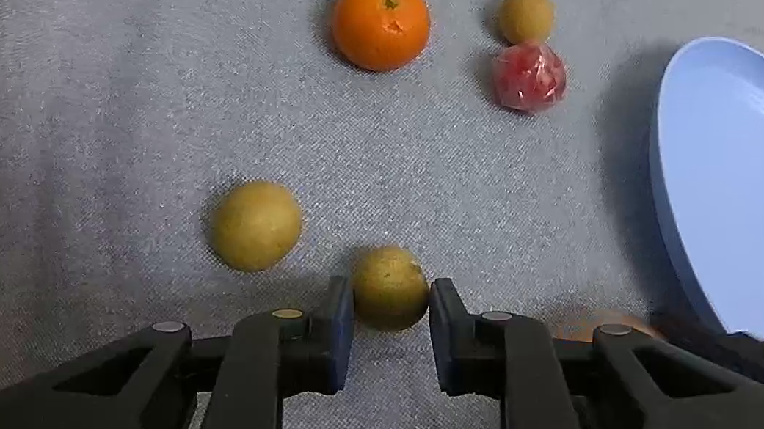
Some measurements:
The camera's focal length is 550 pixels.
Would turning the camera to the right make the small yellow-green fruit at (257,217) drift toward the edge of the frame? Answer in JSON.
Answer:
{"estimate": "yes"}
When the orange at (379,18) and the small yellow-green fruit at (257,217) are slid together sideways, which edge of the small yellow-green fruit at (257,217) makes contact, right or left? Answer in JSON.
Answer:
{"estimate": "right"}
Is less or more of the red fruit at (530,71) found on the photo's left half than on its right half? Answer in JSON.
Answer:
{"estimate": "less"}
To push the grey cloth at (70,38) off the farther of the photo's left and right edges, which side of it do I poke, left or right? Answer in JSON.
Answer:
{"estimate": "left"}
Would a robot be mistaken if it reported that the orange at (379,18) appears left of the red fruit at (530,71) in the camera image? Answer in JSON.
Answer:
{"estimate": "no"}
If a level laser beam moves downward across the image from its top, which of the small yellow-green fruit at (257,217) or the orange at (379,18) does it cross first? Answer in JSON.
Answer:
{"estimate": "the orange"}
